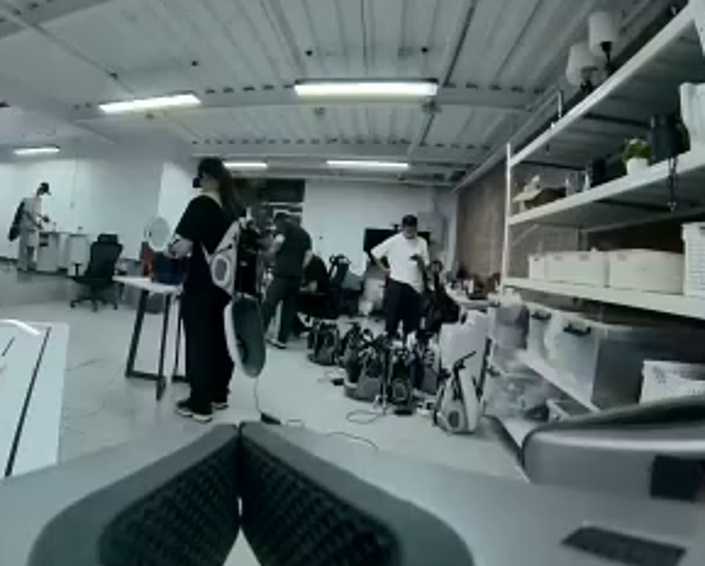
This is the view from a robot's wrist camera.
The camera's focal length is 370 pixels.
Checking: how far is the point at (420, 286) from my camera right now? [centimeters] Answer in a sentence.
From the lens, the point at (420, 286) is about 394 centimetres away.

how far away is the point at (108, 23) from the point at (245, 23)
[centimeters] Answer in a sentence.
The distance separating the point at (245, 23) and the point at (108, 23) is roughly 119 centimetres.

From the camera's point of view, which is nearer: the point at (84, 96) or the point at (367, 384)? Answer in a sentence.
In the comparison between the point at (84, 96) and the point at (367, 384), the closer to the camera is the point at (367, 384).

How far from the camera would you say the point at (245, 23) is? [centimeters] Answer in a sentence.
The range from the camera to the point at (245, 23) is 247 centimetres.

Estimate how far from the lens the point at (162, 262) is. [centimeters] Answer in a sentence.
The distance from the camera to the point at (162, 262) is 223 centimetres.

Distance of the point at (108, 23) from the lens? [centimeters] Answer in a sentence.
The scene depth at the point at (108, 23) is 215 centimetres.

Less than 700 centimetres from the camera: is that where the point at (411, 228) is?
Yes

